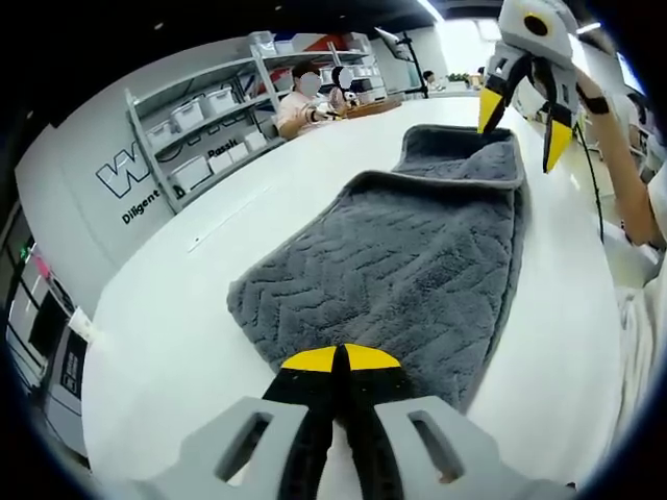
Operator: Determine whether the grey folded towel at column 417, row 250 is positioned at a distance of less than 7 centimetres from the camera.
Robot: No.
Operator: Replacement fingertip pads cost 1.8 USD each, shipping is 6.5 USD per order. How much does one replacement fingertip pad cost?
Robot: Each fingertip pad costs 1.8 USD.
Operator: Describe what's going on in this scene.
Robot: A grey textured cloth lies partly folded on a long white table, with a yellow-tipped gripper at the near end and another one held by someone on the right. Behind the table there are metal shelves with plastic bins, and other people are working further back.
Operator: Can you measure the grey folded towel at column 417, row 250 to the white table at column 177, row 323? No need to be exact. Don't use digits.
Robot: Twenty-seven centimetres.
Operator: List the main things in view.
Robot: Cloth, table, two grippers, shelves, bins, people
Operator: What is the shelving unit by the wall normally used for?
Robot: Storing bins and supplies
